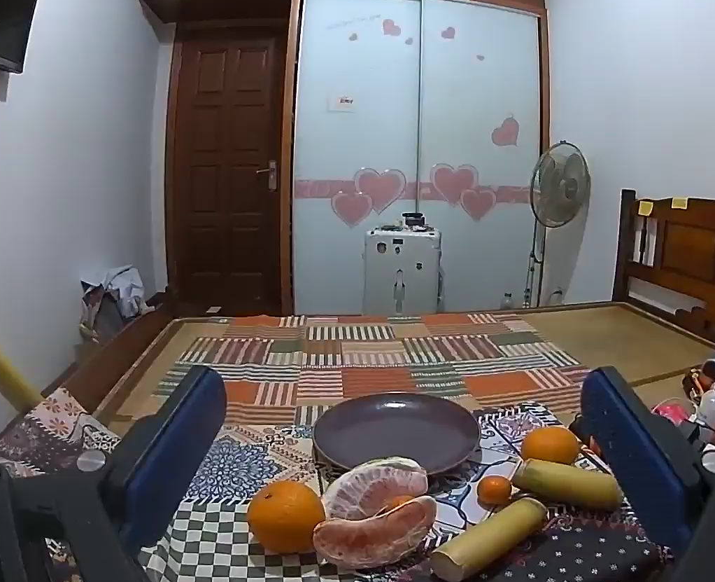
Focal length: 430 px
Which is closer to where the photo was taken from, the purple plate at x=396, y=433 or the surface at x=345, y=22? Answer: The purple plate at x=396, y=433.
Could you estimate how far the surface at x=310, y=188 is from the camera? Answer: It's about 228.2 cm away.
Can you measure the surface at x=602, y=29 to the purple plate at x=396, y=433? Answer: approx 216.7 cm
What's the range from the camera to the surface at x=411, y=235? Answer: Depth: 198.4 cm.
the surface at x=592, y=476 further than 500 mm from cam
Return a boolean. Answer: false
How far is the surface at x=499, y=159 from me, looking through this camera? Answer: Close to 230.7 cm.
